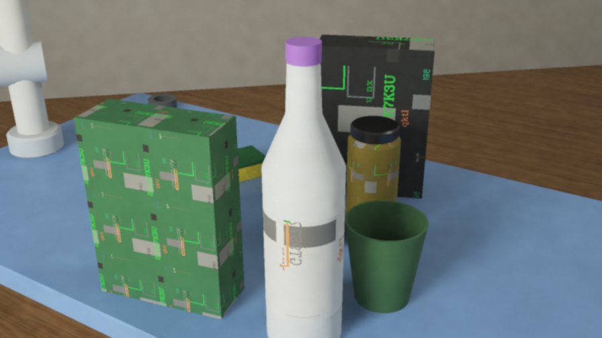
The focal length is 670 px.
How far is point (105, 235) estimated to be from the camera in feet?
2.313

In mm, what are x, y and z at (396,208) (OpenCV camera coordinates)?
(104, 44, 727)

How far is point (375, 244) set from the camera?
658 mm

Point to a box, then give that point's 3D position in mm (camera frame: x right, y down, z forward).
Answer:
(164, 204), at (-135, 35, 659)

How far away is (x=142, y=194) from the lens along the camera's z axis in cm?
66.3

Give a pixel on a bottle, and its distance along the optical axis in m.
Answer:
(304,208), 0.578 m

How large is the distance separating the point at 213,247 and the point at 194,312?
0.092 metres

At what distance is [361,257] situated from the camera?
26.68 inches

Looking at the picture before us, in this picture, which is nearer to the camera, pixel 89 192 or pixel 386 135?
pixel 89 192

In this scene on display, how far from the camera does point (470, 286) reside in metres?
0.751

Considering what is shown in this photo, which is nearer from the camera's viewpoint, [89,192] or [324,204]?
[324,204]

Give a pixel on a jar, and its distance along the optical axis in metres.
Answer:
(372, 160), 0.781 metres

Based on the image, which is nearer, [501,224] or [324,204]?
[324,204]

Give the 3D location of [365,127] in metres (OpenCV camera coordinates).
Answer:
(0.075, -0.048, 0.784)

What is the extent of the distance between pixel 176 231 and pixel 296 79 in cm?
21.7

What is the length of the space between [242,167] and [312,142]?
0.416 meters

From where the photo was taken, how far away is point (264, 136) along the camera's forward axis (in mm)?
1136

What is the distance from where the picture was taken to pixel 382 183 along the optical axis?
0.795 metres

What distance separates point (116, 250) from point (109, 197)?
0.064 metres

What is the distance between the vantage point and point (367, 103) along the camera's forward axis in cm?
88.6
